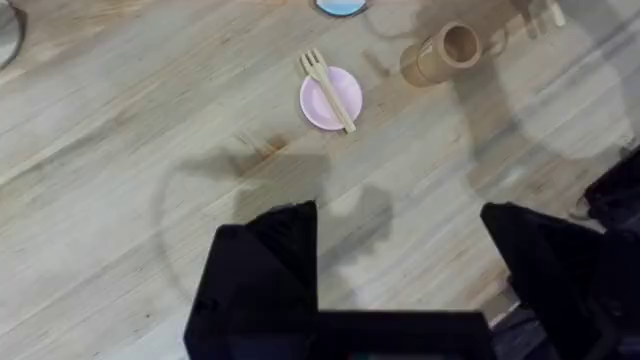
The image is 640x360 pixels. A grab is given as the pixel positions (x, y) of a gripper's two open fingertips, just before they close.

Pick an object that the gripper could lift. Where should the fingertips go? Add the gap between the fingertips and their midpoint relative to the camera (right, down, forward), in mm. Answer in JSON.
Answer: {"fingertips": [[429, 28], [463, 80]], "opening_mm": 78, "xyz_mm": [164, -163, 462]}

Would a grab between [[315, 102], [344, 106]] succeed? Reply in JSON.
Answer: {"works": false, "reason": "slips"}

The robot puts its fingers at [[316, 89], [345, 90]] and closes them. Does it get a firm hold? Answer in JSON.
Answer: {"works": false, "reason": "too_narrow"}

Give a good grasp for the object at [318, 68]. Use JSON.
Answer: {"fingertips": [[296, 86], [365, 97]]}

